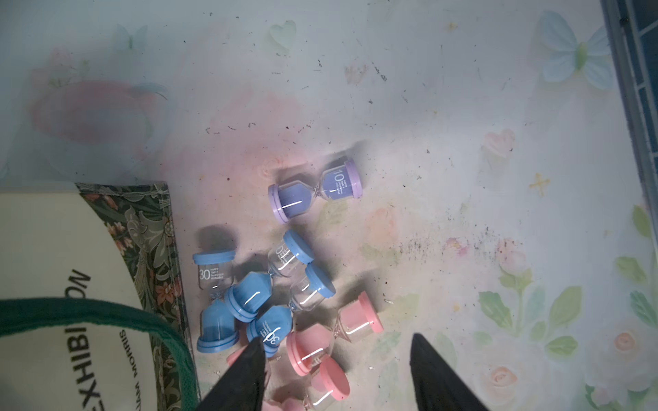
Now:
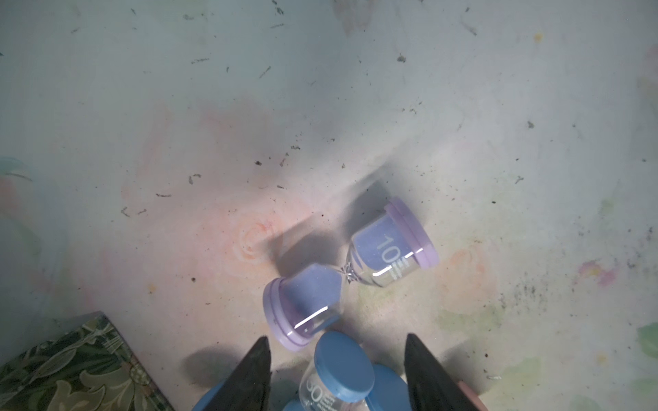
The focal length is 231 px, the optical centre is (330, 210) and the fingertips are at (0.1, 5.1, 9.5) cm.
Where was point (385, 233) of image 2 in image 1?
[340, 171]
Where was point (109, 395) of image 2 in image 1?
[147, 234]
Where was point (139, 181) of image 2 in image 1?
[222, 117]
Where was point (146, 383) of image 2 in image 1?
[171, 235]
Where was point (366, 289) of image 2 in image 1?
[324, 215]
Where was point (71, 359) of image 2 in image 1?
[139, 200]
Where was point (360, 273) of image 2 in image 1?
[322, 191]
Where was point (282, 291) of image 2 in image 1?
[279, 188]
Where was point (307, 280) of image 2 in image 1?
[293, 188]
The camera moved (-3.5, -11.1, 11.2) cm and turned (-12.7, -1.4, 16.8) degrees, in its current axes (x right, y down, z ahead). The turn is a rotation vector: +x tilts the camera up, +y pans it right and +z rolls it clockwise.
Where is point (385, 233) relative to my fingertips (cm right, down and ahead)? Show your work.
Match in image 1: (340, 171)
Lens distortion: small
With the camera's turn undone = (340, 171) rotated by (12.7, 1.4, -16.8) degrees = (326, 114)
Shift in y = 114 - 233 = -119 px
Pixels from centre = 114 - 210 = -96 px
Depth = (focal length * move down - pixels from centre * move ahead) / shift = (231 * (-11.1) - (-96) * 11.2) / (-119) = (-2564.1 - (-1075.2)) / (-119) = -1488.9 / (-119) = 12.5 cm
Right of the camera = (x - centre x) * depth / focal length = (385 - 330) * 12.5 / 231 = 3.0 cm
Down from the camera = (y - centre y) * depth / focal length = (233 - 210) * 12.5 / 231 = 1.2 cm
From the fingertips = (right, down, depth) - fingertips = (3.0, 1.2, 12.5) - (0.1, 5.1, 9.5) = (2.9, -3.9, 3.0) cm
Is that point where the fingertips would close? no
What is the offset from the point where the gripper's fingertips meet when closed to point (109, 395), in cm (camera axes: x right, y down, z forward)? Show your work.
Match in image 1: (147, 234)
Lens distortion: small
With the camera's turn undone = (147, 234) rotated by (12.7, 1.4, -16.8) degrees = (167, 233)
Shift in y = 233 - 395 = -162 px
Pixels from centre = 233 - 210 = 23 px
Depth = (focal length * move down - pixels from centre * move ahead) / shift = (231 * (-11.1) - 23 * 11.2) / (-162) = (-2564.1 - 257.6) / (-162) = -2821.7 / (-162) = 17.4 cm
Right of the camera ≈ -16.7 cm
Down from the camera ≈ 13.0 cm
From the fingertips = (right, down, depth) - fingertips = (-16.7, 13.0, 17.4) - (0.1, 5.1, 9.5) = (-16.8, 7.9, 7.9) cm
Is that point where the fingertips would close? no
